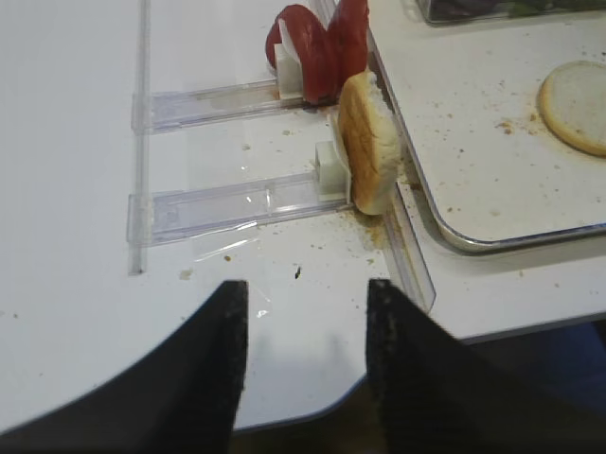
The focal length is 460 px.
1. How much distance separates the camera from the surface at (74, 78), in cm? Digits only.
40.0
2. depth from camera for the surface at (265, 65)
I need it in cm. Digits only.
40.7
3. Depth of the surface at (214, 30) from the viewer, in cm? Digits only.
43.0
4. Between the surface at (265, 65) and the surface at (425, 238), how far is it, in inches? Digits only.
8.3
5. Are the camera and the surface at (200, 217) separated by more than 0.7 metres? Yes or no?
No
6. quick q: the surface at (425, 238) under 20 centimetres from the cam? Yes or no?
No
